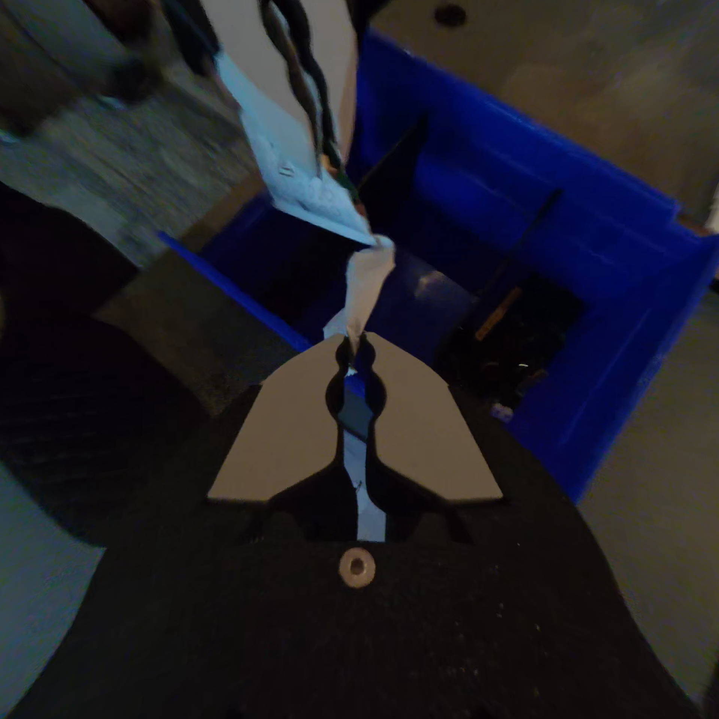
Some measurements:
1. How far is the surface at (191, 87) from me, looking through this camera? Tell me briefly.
48.5 inches from the camera.
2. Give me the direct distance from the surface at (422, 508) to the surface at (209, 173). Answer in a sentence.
I get 55.8 inches.
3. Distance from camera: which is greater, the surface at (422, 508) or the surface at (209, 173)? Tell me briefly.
The surface at (209, 173), by depth.
